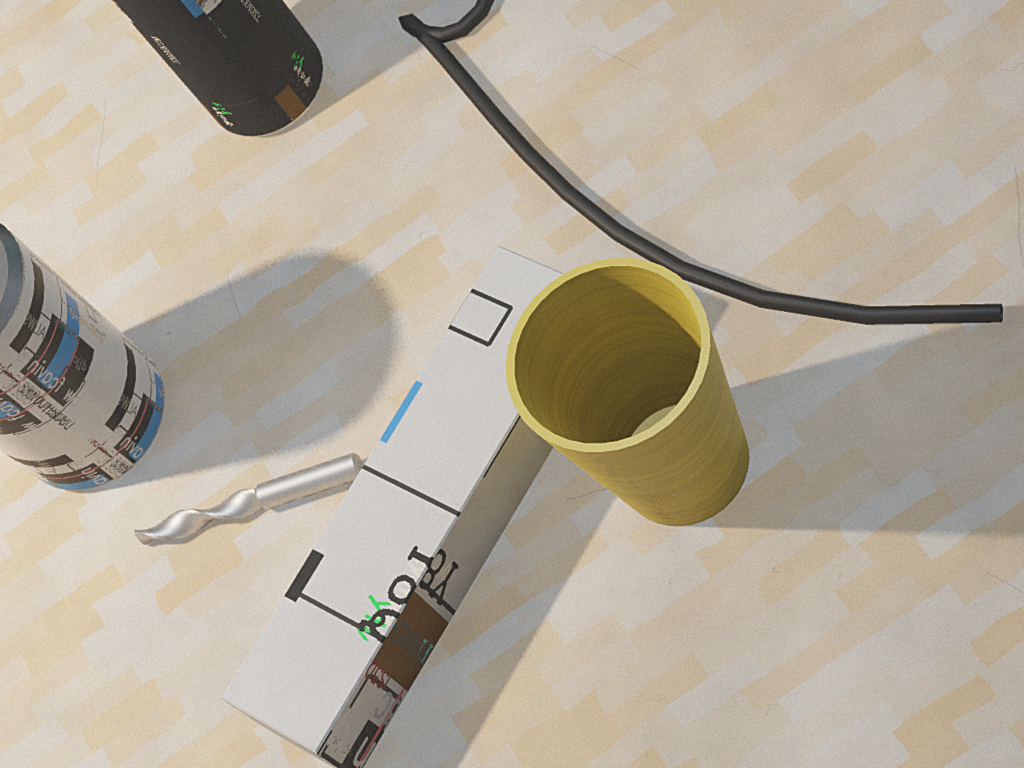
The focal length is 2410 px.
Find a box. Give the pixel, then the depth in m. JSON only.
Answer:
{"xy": [402, 538], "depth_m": 0.864}

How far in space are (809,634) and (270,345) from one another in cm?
25.7

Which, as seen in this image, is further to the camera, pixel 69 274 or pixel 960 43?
pixel 69 274

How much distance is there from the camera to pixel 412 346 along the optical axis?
37.04 inches

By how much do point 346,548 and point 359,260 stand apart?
0.475 ft

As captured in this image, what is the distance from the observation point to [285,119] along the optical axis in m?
0.995

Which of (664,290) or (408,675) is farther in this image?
(408,675)

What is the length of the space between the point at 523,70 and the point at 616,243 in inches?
3.71

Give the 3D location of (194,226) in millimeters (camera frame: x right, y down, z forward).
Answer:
(-132, -65, 999)

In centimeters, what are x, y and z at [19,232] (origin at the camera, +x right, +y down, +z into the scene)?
(-21.1, -6.5, 102.9)

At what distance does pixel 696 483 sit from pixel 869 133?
0.167 meters

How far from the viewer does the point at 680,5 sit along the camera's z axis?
0.965m

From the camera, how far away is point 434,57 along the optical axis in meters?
0.989

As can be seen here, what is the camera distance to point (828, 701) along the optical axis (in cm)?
82.8

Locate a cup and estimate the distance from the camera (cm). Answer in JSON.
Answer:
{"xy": [626, 379], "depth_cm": 86.8}

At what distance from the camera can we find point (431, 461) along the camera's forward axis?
0.873 m

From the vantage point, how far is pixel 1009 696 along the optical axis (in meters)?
0.808

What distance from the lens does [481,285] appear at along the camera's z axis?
2.943ft

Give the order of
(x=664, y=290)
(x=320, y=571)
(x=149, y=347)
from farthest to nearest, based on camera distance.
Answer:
(x=149, y=347), (x=320, y=571), (x=664, y=290)
